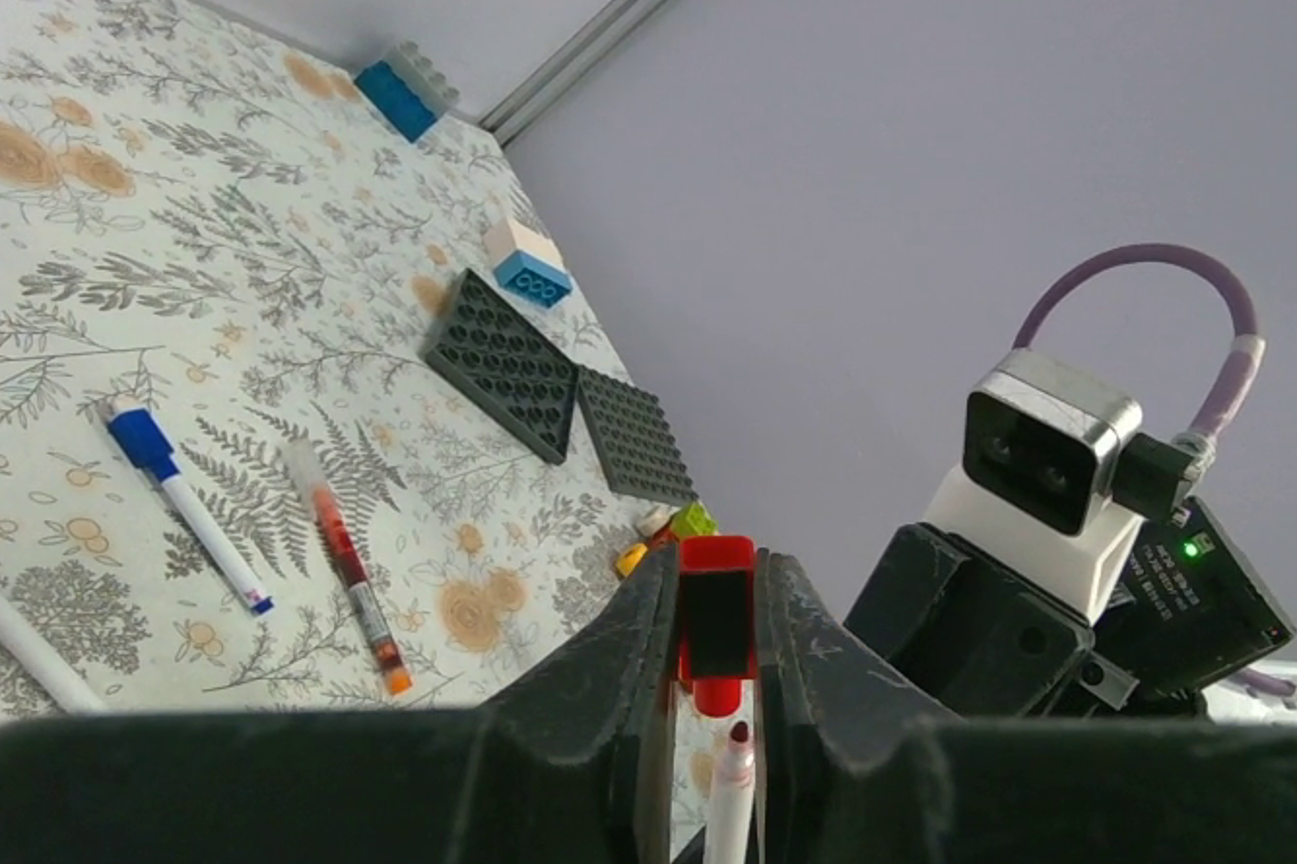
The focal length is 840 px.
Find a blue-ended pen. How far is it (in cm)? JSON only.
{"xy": [131, 424], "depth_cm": 35.7}
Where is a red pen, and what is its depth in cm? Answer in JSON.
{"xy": [301, 457], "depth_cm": 43.4}
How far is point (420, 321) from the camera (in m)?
0.593
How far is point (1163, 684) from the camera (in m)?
0.285
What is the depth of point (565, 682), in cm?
8.4
